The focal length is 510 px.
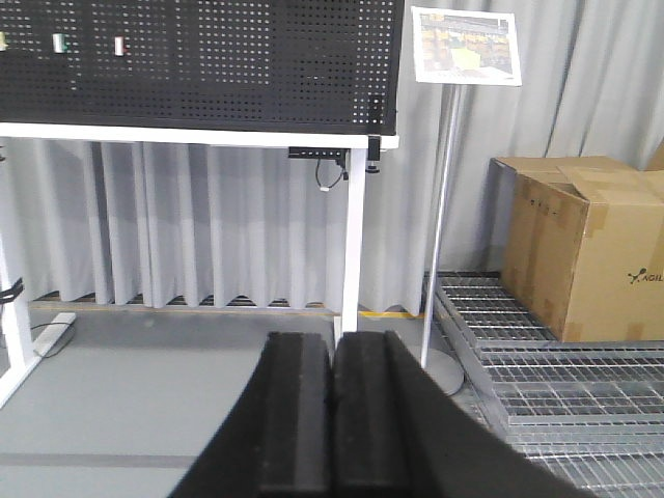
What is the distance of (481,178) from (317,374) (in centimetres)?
208.1

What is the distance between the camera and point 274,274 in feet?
6.78

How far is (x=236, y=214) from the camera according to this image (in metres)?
1.96

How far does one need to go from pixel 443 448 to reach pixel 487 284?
1984 millimetres

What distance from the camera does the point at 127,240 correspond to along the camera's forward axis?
196.6 centimetres

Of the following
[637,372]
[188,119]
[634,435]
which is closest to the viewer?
[188,119]

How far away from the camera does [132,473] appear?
1.26 m

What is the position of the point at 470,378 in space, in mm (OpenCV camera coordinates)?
(447, 466, 1647)

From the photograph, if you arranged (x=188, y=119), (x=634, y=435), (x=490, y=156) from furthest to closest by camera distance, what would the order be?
(x=490, y=156) → (x=634, y=435) → (x=188, y=119)

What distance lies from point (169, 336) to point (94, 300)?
0.42 m

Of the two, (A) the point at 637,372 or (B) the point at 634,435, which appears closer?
(B) the point at 634,435

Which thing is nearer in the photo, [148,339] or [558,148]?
[148,339]

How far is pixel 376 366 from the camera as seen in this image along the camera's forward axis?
0.10m

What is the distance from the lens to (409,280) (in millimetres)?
2042

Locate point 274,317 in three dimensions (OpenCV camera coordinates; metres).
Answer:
(-0.220, 0.338, 2.019)

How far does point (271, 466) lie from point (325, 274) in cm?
199.2

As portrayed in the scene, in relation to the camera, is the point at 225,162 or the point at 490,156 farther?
the point at 490,156

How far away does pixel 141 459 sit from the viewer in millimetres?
1310

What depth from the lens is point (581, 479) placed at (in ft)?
4.14

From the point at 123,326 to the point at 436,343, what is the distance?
3.790 feet

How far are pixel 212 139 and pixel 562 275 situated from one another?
3.522 feet

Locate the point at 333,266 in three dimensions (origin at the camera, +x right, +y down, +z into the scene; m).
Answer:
(0.012, 0.134, 2.018)

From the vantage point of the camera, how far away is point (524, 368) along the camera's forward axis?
5.021 ft
